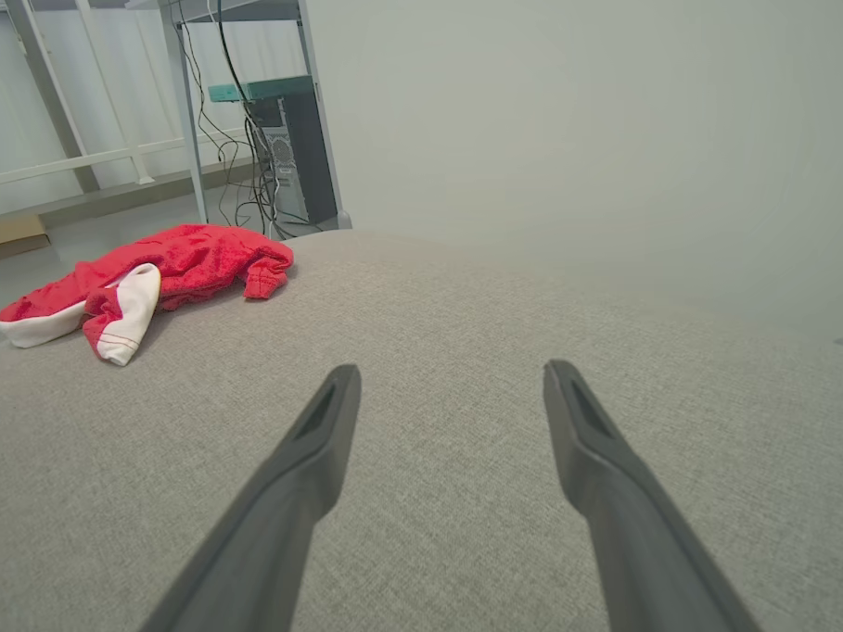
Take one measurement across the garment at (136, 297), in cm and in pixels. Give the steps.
Actual size ≈ 19.7 cm
Opposite edges: (32, 346), (266, 237)
Size in pixels = √((266 - 32)² + (346 - 237)²) = 258 px
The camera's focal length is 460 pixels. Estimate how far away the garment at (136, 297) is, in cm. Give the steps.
Depth = focal length · actual size / size in pixels = 460 · 19.7 / 258 = 35.1 cm
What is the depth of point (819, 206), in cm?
47.0
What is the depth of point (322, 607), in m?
0.15
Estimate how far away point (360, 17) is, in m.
0.79
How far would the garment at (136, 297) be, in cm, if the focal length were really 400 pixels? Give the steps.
Depth = focal length · actual size / size in pixels = 400 · 19.7 / 258 = 30.5 cm
